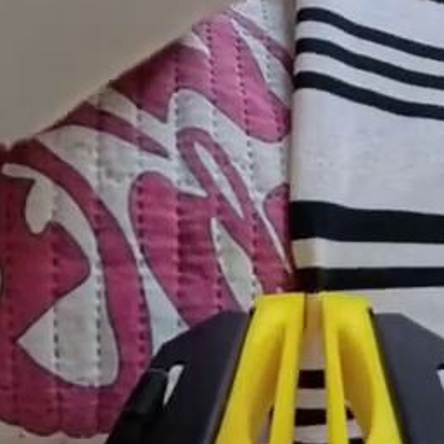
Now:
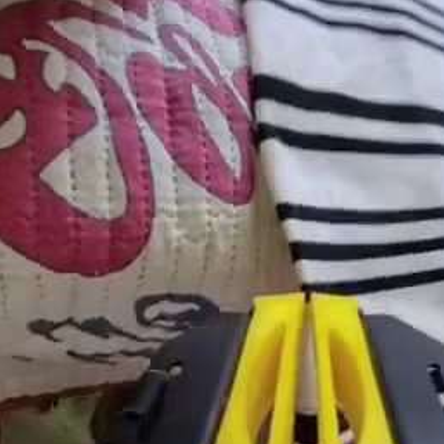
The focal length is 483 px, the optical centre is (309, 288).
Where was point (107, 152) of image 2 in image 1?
[99, 311]
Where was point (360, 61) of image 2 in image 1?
[430, 166]
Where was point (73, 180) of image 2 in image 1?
[57, 346]
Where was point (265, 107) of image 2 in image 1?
[305, 245]
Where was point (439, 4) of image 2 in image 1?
out of view
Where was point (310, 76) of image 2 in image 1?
[364, 194]
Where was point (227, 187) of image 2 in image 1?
hidden
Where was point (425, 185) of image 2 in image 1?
out of view
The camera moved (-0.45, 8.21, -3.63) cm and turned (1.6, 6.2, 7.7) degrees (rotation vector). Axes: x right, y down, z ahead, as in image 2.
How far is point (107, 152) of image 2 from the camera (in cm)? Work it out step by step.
Match in image 1: (99, 311)
Lens distortion: too large to triangulate
Estimated depth ~ 19.2 cm
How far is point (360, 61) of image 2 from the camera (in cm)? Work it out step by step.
Match in image 1: (430, 166)
Lens distortion: too large to triangulate
Estimated depth ~ 28.9 cm
